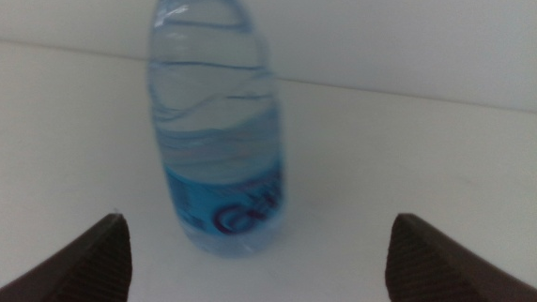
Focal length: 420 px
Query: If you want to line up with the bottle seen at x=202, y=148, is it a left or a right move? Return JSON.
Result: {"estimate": "left"}
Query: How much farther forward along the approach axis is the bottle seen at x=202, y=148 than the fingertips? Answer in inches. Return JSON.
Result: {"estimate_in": 3.0}
